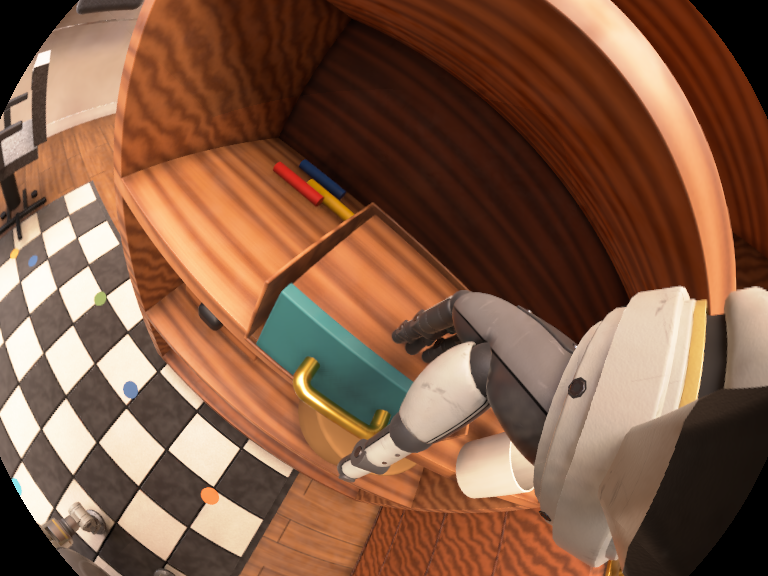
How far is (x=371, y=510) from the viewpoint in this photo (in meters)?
0.85

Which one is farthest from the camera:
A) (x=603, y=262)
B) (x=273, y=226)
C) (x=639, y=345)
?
(x=603, y=262)

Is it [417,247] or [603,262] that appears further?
[603,262]

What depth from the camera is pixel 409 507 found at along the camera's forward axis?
1.912 feet

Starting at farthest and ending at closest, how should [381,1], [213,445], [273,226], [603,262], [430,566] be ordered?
[213,445] → [430,566] → [603,262] → [273,226] → [381,1]

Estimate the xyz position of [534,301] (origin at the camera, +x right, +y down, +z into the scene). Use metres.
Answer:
(0.361, 0.032, 0.533)

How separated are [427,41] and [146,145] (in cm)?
43.4

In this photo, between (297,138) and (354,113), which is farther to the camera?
(297,138)

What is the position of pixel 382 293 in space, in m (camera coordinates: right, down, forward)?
(-0.001, 0.005, 0.250)

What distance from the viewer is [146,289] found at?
0.42m

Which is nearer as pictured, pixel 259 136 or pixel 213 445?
pixel 259 136

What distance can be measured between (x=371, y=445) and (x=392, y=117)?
0.53 m

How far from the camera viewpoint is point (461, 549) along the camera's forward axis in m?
0.45

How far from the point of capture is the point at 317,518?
71.5 centimetres

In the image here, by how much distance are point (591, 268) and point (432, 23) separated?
0.56 m

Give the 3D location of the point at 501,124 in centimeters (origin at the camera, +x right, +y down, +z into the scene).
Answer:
(21.8, -30.4, 36.6)

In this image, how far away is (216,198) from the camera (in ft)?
1.02

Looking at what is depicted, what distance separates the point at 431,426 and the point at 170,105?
46.6 centimetres

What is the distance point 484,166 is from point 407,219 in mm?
202

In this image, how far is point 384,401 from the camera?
0.695 ft

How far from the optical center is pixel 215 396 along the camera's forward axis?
2.435 ft

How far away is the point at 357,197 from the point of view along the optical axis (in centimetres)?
54.8

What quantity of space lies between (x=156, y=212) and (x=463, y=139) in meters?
0.52
